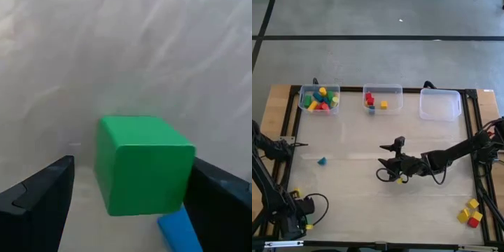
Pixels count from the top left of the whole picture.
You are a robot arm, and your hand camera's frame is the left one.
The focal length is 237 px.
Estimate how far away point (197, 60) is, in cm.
10.2
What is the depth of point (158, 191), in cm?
8.6
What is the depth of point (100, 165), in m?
0.10
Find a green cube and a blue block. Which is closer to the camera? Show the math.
Green cube: pixel (143, 164), depth ≈ 8.2 cm
Blue block: pixel (180, 231), depth ≈ 12.0 cm
Comparison: 8.2 < 12.0
Answer: green cube
